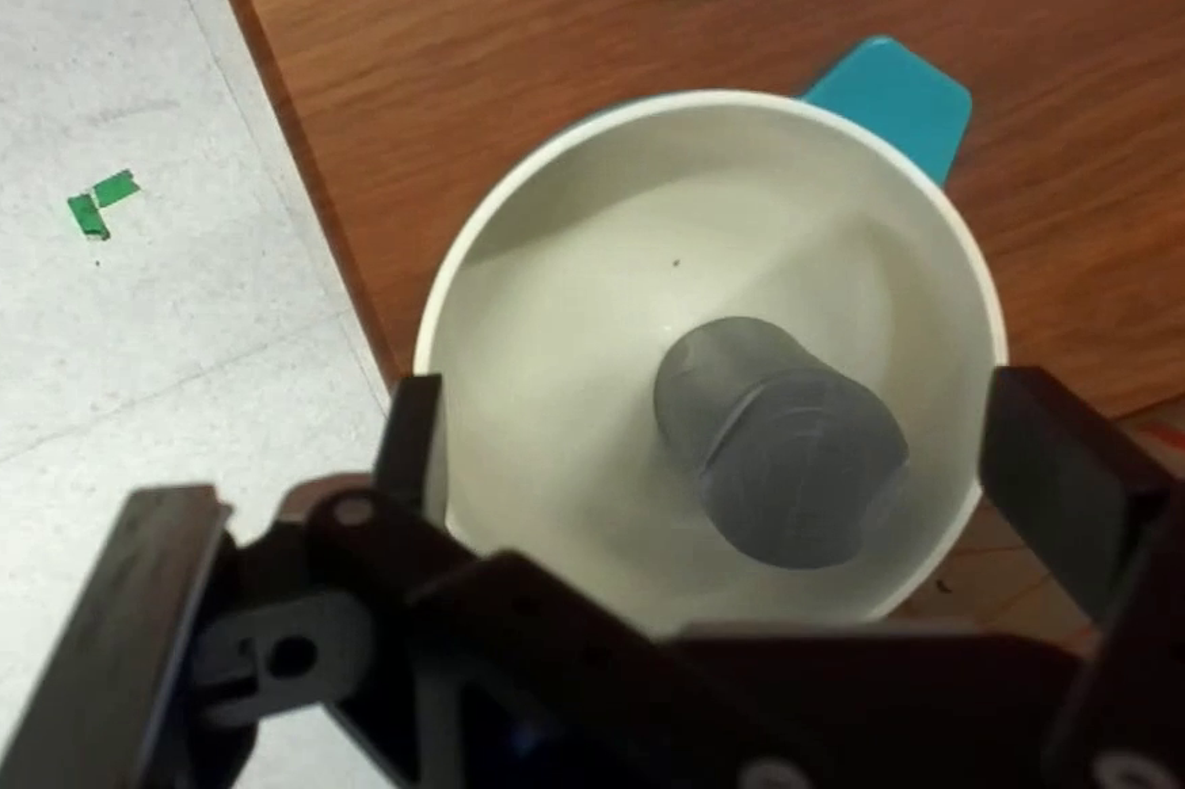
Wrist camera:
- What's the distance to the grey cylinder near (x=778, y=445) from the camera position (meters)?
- 0.200 m
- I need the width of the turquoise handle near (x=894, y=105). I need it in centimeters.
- 1.7 cm
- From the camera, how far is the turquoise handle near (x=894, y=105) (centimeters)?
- 20.0 cm
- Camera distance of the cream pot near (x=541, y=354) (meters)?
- 0.256 m
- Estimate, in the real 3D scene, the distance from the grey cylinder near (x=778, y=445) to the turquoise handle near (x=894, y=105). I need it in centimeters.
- 7.2 cm
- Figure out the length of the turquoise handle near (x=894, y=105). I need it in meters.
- 0.030 m
